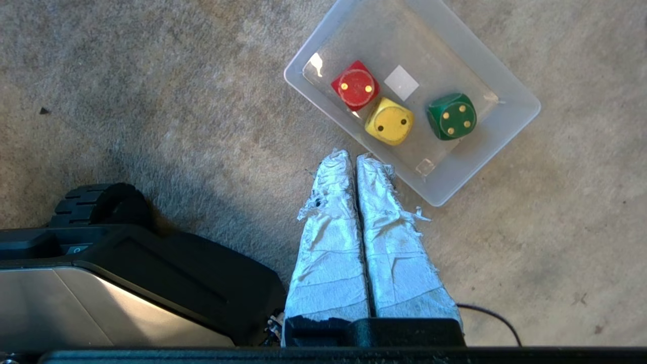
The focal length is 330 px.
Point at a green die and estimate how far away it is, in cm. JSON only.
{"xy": [450, 110], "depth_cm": 40.8}
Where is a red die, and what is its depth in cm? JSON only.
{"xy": [356, 86], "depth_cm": 40.2}
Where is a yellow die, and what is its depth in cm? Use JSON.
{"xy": [389, 123], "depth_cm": 41.4}
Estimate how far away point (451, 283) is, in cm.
56.3
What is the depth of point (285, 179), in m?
0.500
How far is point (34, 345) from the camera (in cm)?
30.7
